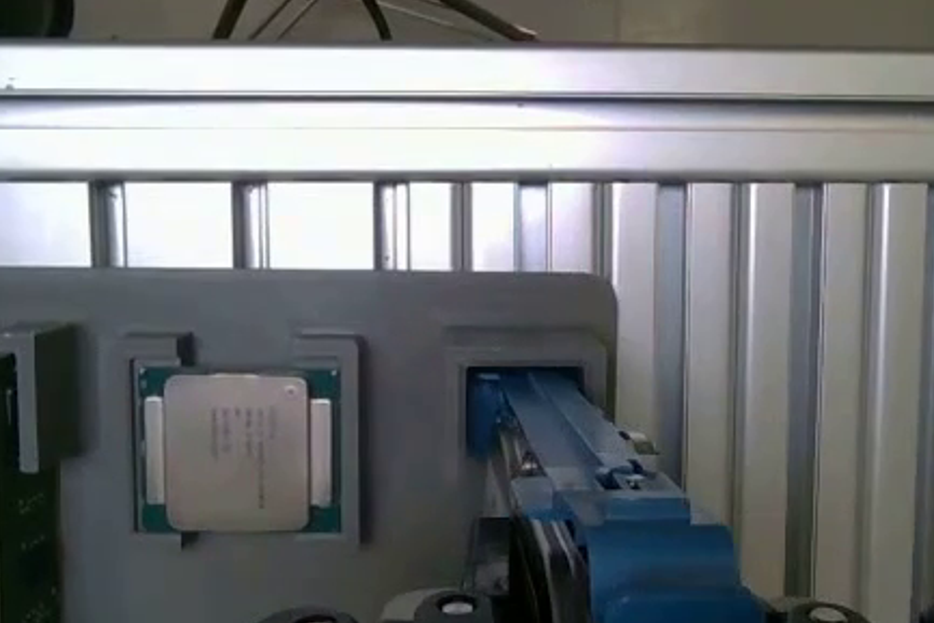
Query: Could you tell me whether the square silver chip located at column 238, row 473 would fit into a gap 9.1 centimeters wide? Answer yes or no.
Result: yes
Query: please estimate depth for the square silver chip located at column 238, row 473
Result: 22.5 centimeters, roughly.
